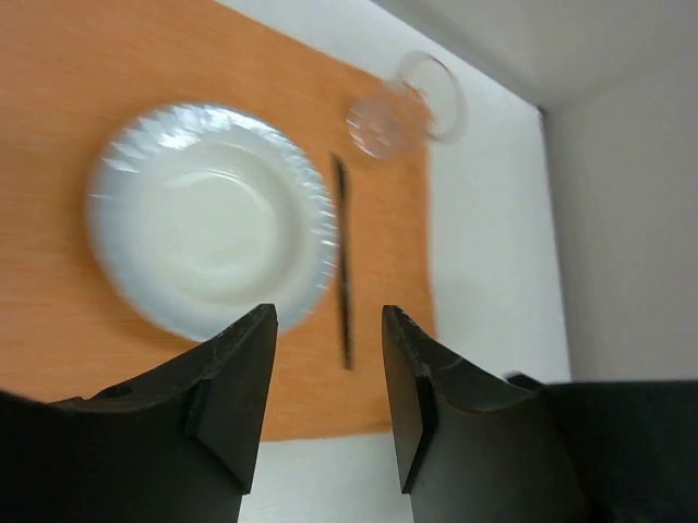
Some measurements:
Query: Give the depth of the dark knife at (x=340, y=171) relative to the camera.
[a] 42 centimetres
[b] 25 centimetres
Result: a
